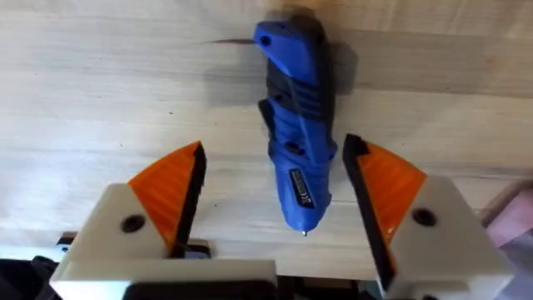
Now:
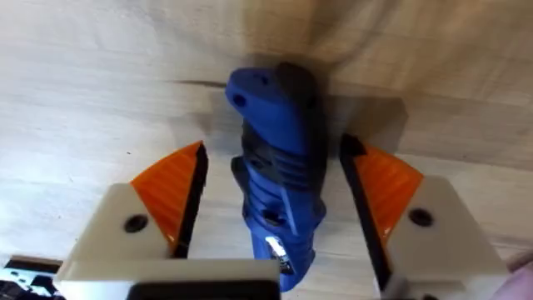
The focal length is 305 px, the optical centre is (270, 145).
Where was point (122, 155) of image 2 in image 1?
[164, 116]
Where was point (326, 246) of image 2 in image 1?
[339, 193]
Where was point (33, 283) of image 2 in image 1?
hidden
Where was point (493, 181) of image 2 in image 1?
[475, 110]
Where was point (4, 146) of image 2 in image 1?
[66, 117]
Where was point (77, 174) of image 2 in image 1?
[126, 139]
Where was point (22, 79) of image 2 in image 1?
[87, 53]
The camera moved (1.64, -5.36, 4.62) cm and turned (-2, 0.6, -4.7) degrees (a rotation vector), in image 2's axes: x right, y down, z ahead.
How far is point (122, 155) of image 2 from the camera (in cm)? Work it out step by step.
Same point in image 1: (164, 116)
Lens distortion: small
Without the rotation = (164, 116) rotated by (2, -0.6, 4.7) degrees = (163, 96)
Disparity in y = 96 − 155 = -59 px
Pixels from centre = 96 − 145 = -49 px
Depth = (focal length × move down − pixels from centre × move ahead) ÷ disparity = (305 × (-5.36) − (-49) × 4.62) ÷ (-59) = (-1634.8 − (-226.38)) ÷ (-59) = -1408.42 ÷ (-59) = 23.9 cm
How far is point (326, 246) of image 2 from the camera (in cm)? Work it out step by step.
Same point in image 1: (339, 193)
Lens distortion: small
Without the rotation = (339, 193) rotated by (2, -0.6, 4.7) degrees = (332, 187)
Disparity in y = 187 − 246 = -59 px
Pixels from centre = 187 − 145 = 42 px
Depth = (focal length × move down − pixels from centre × move ahead) ÷ disparity = (305 × (-5.36) − 42 × 4.62) ÷ (-59) = (-1634.8 − 194.04) ÷ (-59) = -1828.84 ÷ (-59) = 31.0 cm
